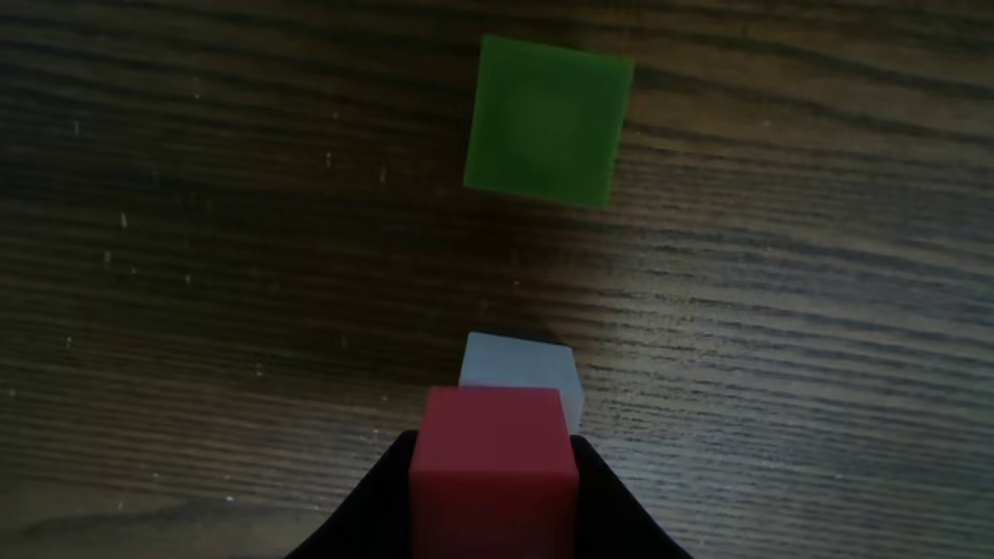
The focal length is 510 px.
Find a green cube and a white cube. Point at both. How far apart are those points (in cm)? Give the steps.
Green cube: pixel (550, 87), depth ≈ 8.5 cm
White cube: pixel (505, 362), depth ≈ 11.8 cm
Gap in the image plane ≈ 5.2 cm
Depth gap = 11.8 - 8.5 = 3.3 cm
Total distance = √(gap in the image plane² + depth gap²) = √(5.2² + 3.3²) = 6.2 cm
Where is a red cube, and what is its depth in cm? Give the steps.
Pixel: (494, 475)
Edges: (409, 472), (576, 472)
Apparent span = 576 - 409 = 167 px
Real span ≈ 2.6 cm
Distance = focal length · real span / apparent span = 510 · 2.6 / 167 = 7.9 cm
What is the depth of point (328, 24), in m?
0.11
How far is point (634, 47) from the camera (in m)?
0.11
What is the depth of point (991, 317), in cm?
12.0
